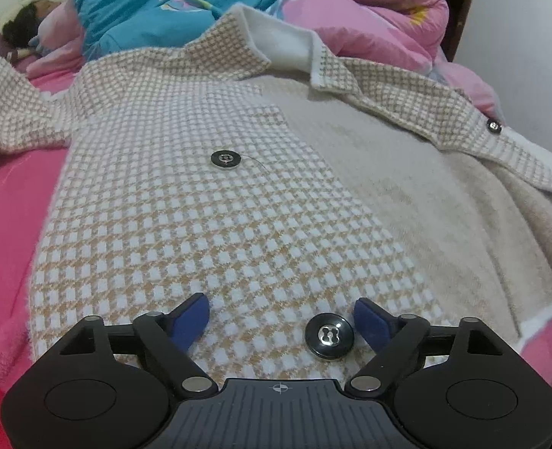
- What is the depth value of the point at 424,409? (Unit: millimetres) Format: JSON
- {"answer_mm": 50}
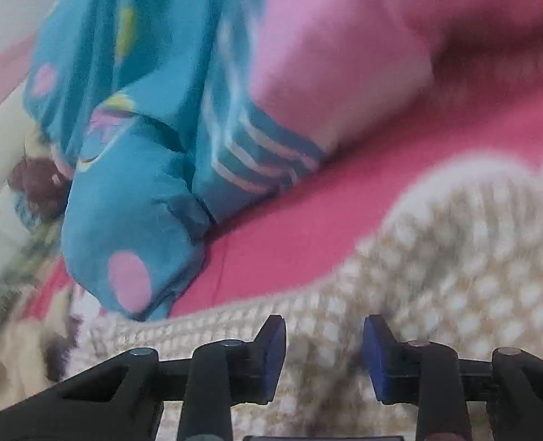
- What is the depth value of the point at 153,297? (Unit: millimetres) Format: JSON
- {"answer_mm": 371}
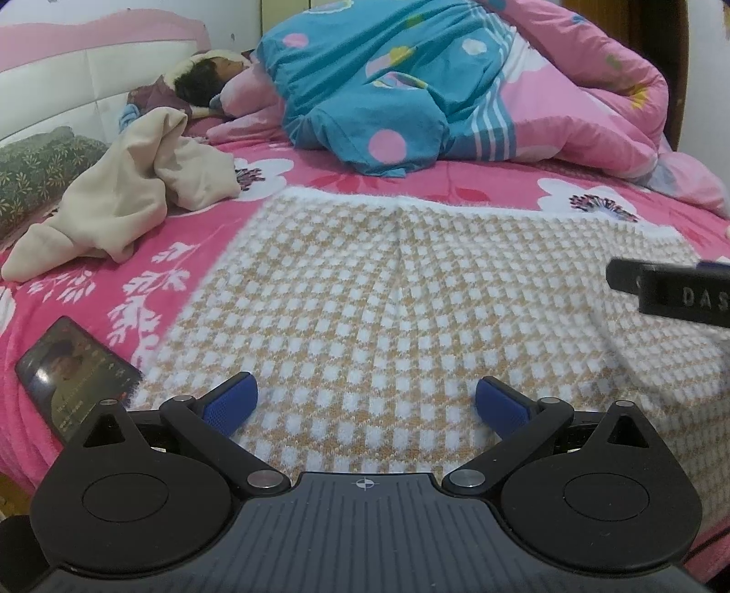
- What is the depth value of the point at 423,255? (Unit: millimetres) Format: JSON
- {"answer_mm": 217}
